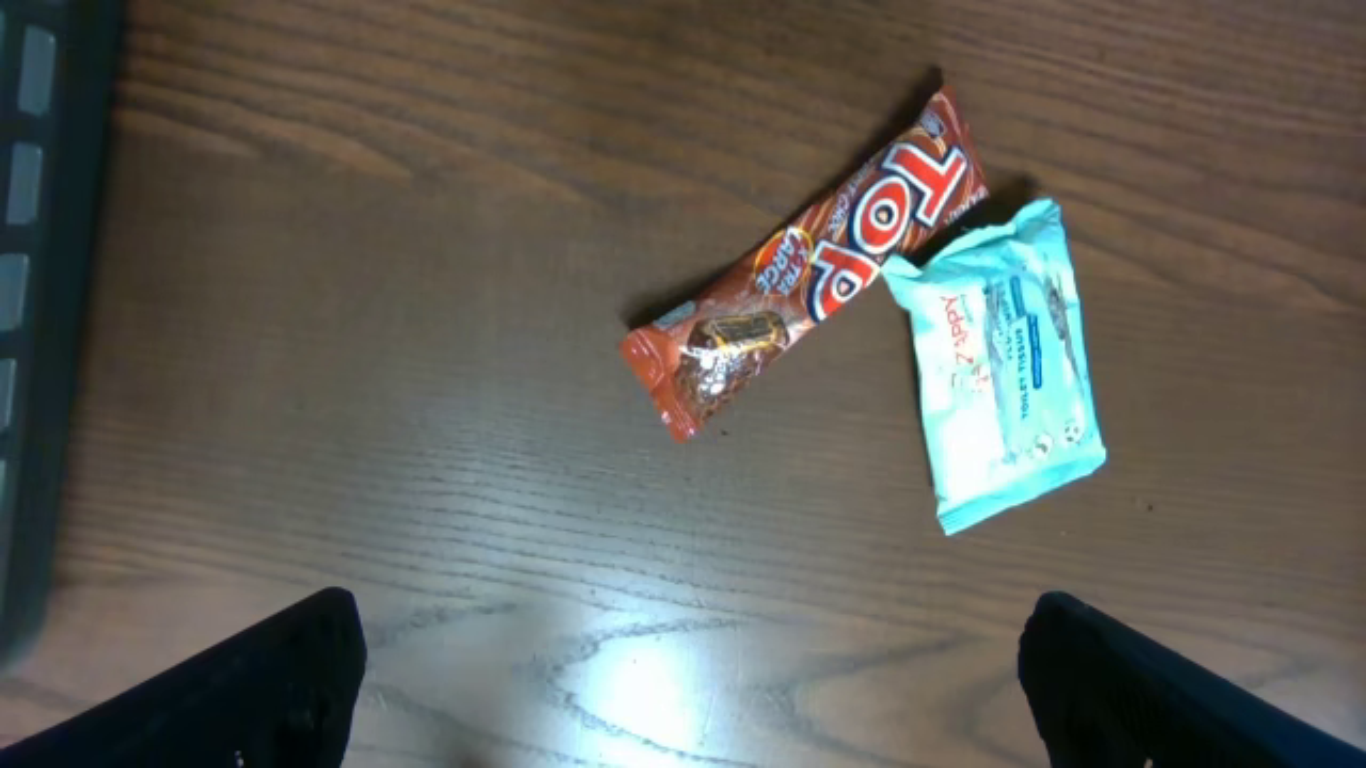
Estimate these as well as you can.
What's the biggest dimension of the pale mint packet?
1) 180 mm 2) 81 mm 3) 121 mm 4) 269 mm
3) 121 mm
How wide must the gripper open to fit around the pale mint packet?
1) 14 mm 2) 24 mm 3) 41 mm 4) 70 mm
4) 70 mm
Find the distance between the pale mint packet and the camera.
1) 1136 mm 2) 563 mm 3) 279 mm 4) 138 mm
3) 279 mm
